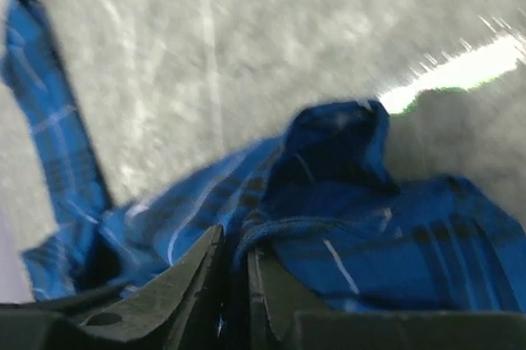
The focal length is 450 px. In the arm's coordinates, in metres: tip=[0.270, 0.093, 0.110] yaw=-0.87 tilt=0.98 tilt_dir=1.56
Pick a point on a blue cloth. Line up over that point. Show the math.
Blue cloth: pixel (379, 244)
Spot straight below the gripper: (352, 195)
Error right in the image ≈ 0.024 m
Error up in the image ≈ -0.011 m
Image right, in the arm's axes = (cos(yaw), sin(yaw)) = (cos(-0.87), sin(-0.87)) = (0.645, -0.764)
Image up, in the arm's axes = (-sin(yaw), cos(yaw)) = (0.764, 0.645)
Move = error right × image right + error up × image up = 0.024 × (0.645, -0.764) + (-0.011) × (0.764, 0.645) = (0.007, -0.025) m
Target = tip + move = (0.270, 0.093) + (0.007, -0.025) = (0.277, 0.068) m
Length of the move = √(0.007² + (-0.025)²) = 0.026 m
Lined up to begin with (within 0.02 m)? 0.026 ≥ 0.02, so no
